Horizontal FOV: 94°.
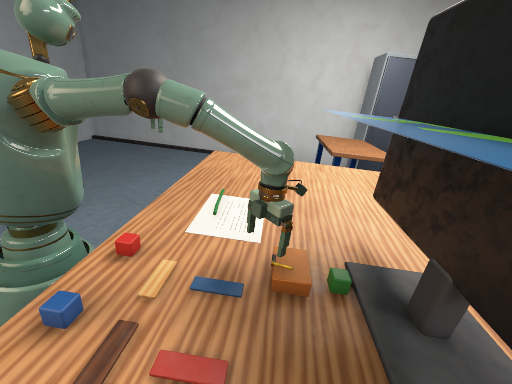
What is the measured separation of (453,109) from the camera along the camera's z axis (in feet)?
1.57

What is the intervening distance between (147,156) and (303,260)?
404.6 cm

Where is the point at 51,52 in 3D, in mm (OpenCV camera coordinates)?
(-3204, -2186, 3722)

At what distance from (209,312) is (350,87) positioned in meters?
4.48

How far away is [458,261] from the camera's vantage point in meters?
0.42

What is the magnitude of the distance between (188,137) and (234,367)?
4.68 m

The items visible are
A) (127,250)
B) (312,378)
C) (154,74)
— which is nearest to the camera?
(312,378)

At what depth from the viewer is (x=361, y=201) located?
1.15m

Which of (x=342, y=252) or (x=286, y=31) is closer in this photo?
(x=342, y=252)

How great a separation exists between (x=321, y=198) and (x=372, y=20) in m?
4.04

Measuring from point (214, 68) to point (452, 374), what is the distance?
4.64 meters

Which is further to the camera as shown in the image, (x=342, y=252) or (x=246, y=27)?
(x=246, y=27)

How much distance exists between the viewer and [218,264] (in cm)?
62.9

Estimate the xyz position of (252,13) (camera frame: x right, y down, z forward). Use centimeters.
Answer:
(-5.6, -287.8, 383.0)

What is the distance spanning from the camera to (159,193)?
9.055 feet

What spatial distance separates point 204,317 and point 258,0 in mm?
4642

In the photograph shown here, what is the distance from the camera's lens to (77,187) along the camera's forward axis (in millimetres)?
771

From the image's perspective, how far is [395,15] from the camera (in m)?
3.66

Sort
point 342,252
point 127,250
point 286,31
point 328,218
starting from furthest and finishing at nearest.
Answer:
point 286,31
point 328,218
point 342,252
point 127,250

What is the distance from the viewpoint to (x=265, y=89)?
13.878ft

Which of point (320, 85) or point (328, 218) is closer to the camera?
point (328, 218)

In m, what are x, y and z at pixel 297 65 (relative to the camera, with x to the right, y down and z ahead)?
(0.706, -2.153, 4.043)

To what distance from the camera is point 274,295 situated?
1.811 ft
